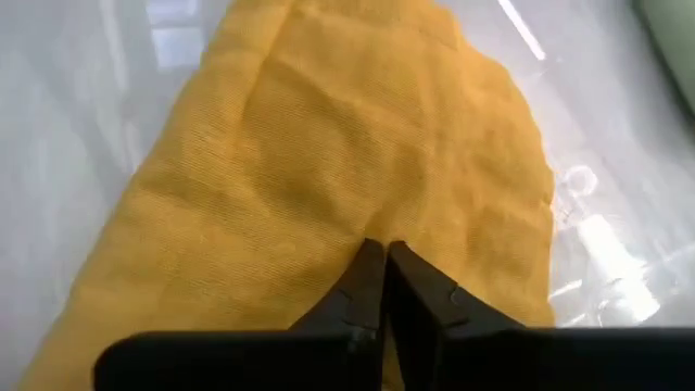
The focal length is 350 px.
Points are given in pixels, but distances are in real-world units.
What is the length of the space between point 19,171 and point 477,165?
0.423 feet

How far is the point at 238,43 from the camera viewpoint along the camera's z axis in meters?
0.11

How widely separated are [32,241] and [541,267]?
14.0 centimetres

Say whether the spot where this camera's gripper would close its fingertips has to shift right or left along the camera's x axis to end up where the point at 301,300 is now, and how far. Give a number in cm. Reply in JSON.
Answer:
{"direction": "left", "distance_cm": 2.5}

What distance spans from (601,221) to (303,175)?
0.365 feet

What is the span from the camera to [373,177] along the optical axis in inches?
4.42

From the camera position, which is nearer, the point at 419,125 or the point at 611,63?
the point at 419,125

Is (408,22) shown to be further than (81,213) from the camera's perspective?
Yes

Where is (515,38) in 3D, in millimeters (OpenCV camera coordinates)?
(72, -71, 157)

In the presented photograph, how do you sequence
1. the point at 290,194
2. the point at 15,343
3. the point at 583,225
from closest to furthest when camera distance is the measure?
the point at 15,343, the point at 290,194, the point at 583,225

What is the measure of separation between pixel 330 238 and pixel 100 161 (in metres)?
0.06

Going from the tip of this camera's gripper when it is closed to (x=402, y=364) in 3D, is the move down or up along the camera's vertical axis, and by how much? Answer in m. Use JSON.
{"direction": "down", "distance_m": 0.022}

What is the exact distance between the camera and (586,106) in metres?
0.15

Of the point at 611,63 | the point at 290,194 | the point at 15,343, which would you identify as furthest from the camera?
the point at 611,63

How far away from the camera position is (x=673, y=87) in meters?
0.18

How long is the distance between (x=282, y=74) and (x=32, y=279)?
8.3 cm

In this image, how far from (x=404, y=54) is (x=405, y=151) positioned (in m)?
0.04

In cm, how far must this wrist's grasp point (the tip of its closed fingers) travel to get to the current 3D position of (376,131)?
4.0

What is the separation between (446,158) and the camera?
0.399ft

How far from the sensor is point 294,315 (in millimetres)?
95

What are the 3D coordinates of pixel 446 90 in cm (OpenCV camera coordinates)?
(3.4, -3.9, 12.9)

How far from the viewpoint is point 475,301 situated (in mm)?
69

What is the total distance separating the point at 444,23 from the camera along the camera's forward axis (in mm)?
140

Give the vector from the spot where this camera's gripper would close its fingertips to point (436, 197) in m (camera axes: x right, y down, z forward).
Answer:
(0.016, -0.018, 0.007)

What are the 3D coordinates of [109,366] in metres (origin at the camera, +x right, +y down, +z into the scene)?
(-0.025, 0.017, 0.036)

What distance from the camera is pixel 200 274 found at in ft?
0.29
